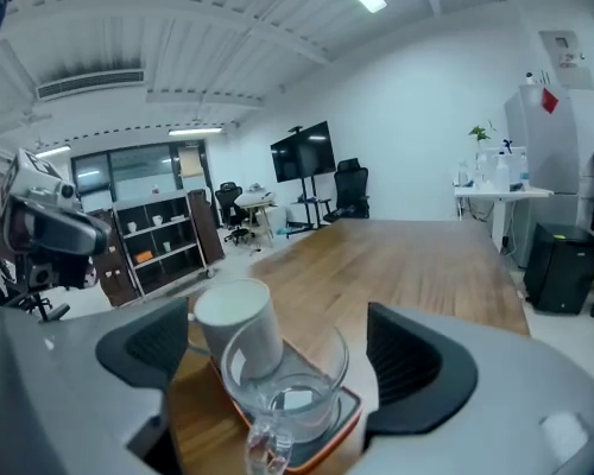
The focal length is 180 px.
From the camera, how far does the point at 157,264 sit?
169.4 cm

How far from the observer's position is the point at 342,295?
33.8cm

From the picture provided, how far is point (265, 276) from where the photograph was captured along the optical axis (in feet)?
1.492

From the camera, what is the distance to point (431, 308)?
0.252m

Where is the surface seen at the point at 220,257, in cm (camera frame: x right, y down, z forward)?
(-92.0, 25.2, 205.3)

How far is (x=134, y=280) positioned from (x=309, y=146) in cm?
278.7

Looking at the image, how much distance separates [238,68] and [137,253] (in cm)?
305.7

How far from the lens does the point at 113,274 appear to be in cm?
111.8

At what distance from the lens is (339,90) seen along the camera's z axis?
7.141 feet

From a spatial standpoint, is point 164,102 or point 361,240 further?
point 164,102

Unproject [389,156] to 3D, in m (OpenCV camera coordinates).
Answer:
(1.213, -1.017, 2.077)

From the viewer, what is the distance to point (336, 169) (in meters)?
2.528

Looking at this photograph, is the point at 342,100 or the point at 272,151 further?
the point at 272,151

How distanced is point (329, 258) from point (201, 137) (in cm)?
485.6

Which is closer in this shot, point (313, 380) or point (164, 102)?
point (313, 380)

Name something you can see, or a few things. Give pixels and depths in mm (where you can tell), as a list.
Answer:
- clear glass cup (285,387)
- white cup (238,328): 149 mm

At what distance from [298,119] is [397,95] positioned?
1721mm

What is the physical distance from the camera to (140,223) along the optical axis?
4.738 feet
